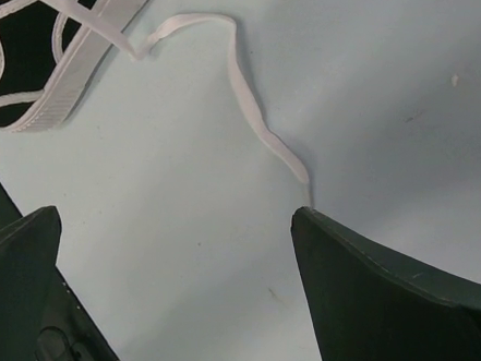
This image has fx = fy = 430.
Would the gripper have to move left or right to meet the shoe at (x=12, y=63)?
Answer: From what I can see, left.
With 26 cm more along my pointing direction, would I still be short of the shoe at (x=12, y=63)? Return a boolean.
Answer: false
